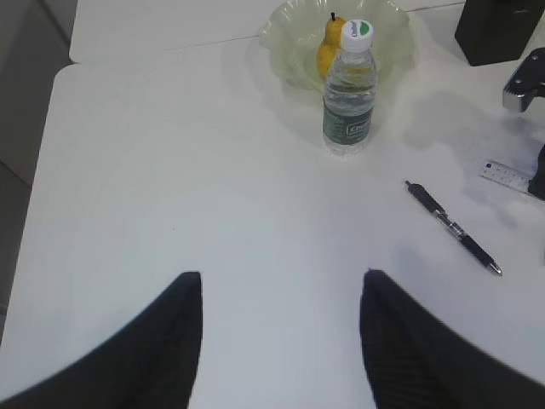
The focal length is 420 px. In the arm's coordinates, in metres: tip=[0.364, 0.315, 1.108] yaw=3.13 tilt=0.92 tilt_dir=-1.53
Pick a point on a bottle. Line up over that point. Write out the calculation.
Bottle: pixel (351, 81)
Where the gripper would land: (297, 405)
Error right in the picture ≈ 0.066 m
Error up in the picture ≈ 0.301 m
Picture right, in the arm's axes = (cos(yaw), sin(yaw)) = (cos(3.13), sin(3.13)) = (-1.000, 0.012)
Picture up, in the arm's axes = (-sin(yaw), cos(yaw)) = (-0.012, -1.000)
Move = error right · picture right + error up · picture up = 0.066 · (-1.000, 0.012) + 0.301 · (-0.012, -1.000) = (-0.070, -0.300) m
Target = tip + move = (0.364, 0.315) + (-0.070, -0.300) = (0.294, 0.015) m
Distance to move = √((-0.070)² + (-0.300)²) = 0.308 m
Lined up before the move (within 0.02 m)? 0.308 ≥ 0.02, so no
